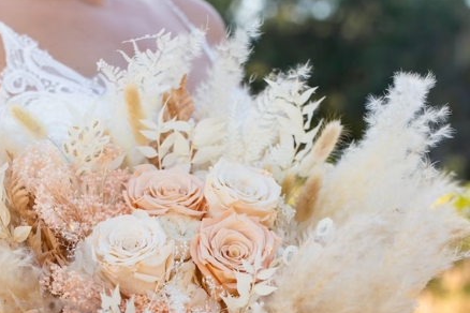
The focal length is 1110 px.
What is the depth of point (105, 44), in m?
1.063
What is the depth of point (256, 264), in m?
0.748
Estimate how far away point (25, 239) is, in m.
0.777
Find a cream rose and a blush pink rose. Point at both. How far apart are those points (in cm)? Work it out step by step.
Cream rose: pixel (132, 252), depth ≈ 74.3 cm
Blush pink rose: pixel (232, 249), depth ≈ 75.5 cm
Difference across the image ≈ 6.7 cm
Depth difference = 75.5 − 74.3 = 1.2 cm
Total distance = √(difference across the image² + depth difference²) = √(6.7² + 1.2²) = 6.8 cm
